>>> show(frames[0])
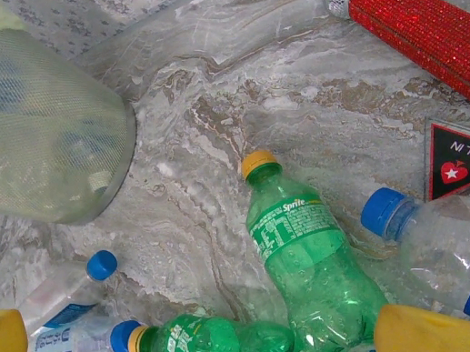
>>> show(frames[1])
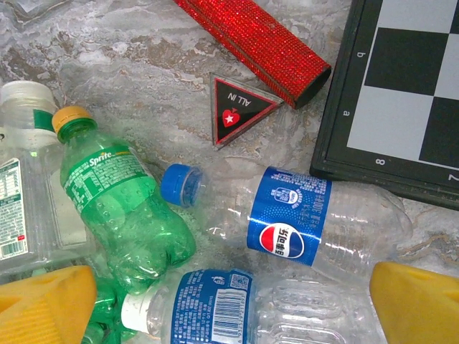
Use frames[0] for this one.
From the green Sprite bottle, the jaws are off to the left as seen in the photo.
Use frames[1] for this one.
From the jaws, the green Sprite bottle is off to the left as seen in the photo.
